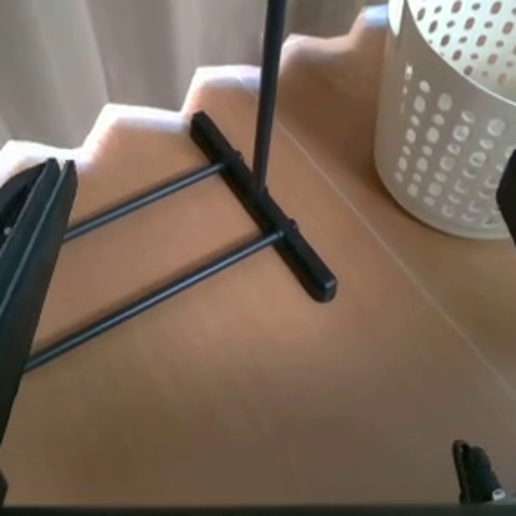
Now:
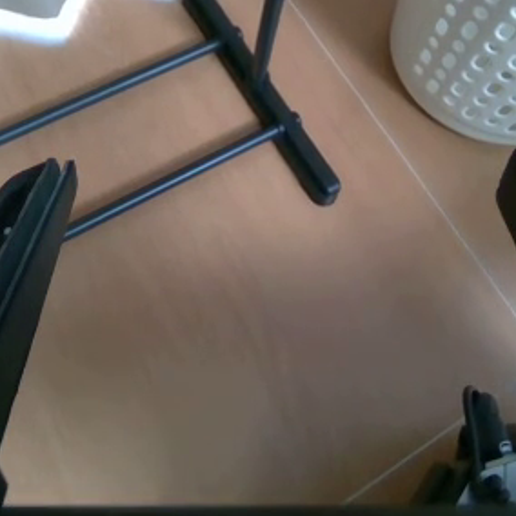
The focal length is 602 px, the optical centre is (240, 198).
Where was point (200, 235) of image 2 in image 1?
[210, 331]
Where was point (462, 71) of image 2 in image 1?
[434, 172]
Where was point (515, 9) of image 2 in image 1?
[465, 113]
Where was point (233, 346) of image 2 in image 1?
[243, 434]
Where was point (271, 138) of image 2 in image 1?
[272, 243]
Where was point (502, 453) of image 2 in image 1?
[495, 499]
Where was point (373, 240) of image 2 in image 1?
[371, 330]
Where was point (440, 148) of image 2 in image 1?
[427, 245]
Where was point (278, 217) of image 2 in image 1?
[282, 312]
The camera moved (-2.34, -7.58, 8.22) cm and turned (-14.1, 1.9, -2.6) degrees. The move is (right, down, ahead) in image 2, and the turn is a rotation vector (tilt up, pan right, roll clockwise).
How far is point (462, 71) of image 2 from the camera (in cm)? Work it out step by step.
In image 1: (434, 172)
Lens distortion: small
With the camera's turn undone = (434, 172) rotated by (14.1, -1.9, 2.6) degrees = (424, 29)
Disparity in y = 29 − 71 = -42 px
Pixels from centre = 29 − 198 = -169 px
Depth = (focal length × move down − pixels from centre × move ahead) ÷ disparity = (602 × (-7.58) − (-169) × 8.22) ÷ (-42) = (-4563.16 − (-1389.18)) ÷ (-42) = -3173.98 ÷ (-42) = 75.6 cm
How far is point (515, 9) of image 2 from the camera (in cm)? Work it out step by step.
In image 1: (465, 113)
Lens distortion: small
With the camera's turn undone = (465, 113) rotated by (14.1, -1.9, 2.6) degrees = (464, -34)
Disparity in x = 464 − 515 = -51 px
Pixels from centre = 464 − 240 = 224 px
Depth = (focal length × move right − pixels from centre × move ahead) ÷ disparity = (602 × (-2.34) − 224 × 8.22) ÷ (-51) = (-1408.68 − 1841.28) ÷ (-51) = -3249.96 ÷ (-51) = 63.7 cm
